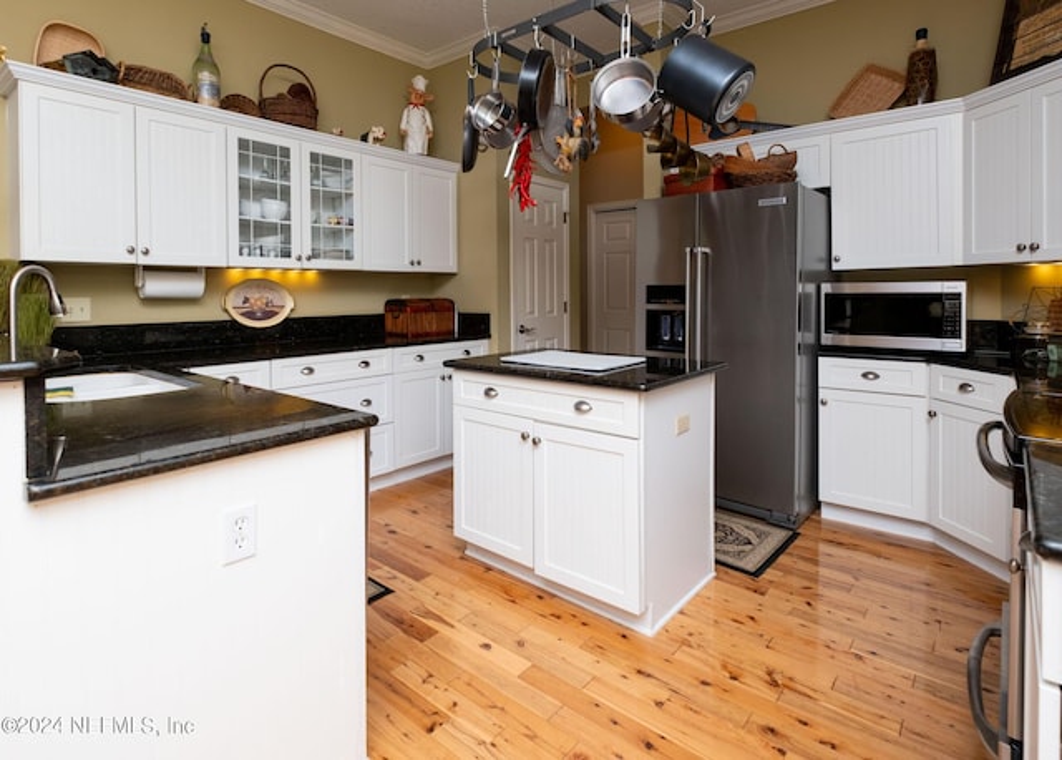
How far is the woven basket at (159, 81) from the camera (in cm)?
303.3
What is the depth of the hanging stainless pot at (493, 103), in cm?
235.4
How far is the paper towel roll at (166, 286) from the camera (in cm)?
324.8
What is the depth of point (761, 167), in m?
3.186
